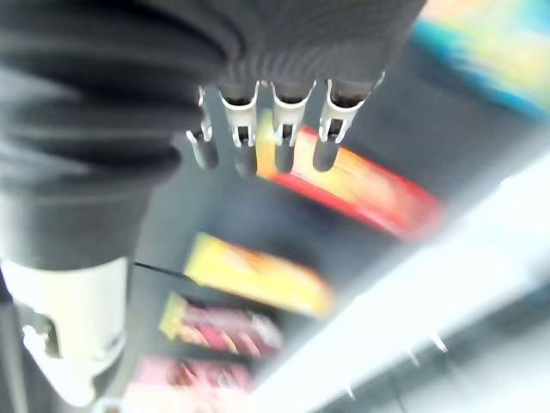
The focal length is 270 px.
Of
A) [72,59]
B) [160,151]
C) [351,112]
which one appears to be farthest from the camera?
[351,112]

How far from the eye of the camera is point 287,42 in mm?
61

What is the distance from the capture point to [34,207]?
71mm

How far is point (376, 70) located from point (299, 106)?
2.20 inches

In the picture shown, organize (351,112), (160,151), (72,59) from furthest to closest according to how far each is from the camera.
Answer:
(351,112) > (160,151) > (72,59)

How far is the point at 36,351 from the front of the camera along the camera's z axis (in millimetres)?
119

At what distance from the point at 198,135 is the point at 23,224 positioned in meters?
0.097

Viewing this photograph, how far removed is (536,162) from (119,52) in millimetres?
401

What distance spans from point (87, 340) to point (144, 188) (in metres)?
0.087

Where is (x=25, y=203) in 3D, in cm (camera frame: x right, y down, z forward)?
(-5.9, -0.4, 6.7)

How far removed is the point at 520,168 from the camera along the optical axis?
296 millimetres

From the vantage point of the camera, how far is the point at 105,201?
0.254 feet

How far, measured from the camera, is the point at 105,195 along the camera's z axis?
7.6 cm

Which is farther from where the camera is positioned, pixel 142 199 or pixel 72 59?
pixel 142 199

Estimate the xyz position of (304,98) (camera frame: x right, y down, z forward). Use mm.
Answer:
(19, -54, 122)

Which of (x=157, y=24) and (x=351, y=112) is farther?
(x=351, y=112)

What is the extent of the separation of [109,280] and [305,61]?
100 millimetres

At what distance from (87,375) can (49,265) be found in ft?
0.286

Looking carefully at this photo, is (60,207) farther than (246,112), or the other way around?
(246,112)

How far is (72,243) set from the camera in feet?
0.283

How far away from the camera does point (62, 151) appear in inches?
2.25

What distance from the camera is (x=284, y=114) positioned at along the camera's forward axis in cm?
13.1

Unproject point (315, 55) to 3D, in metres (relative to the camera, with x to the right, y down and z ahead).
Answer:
(0.013, -0.040, 0.066)
